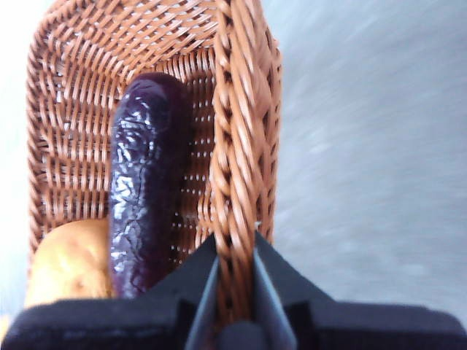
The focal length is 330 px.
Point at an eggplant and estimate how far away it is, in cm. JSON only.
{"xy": [151, 130], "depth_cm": 18.6}
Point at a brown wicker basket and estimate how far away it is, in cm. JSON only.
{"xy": [91, 45], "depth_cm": 23.9}
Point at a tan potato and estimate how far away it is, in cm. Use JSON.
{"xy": [68, 267], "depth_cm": 19.3}
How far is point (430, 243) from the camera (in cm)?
29.8
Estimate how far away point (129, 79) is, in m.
0.258
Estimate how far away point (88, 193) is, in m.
0.246
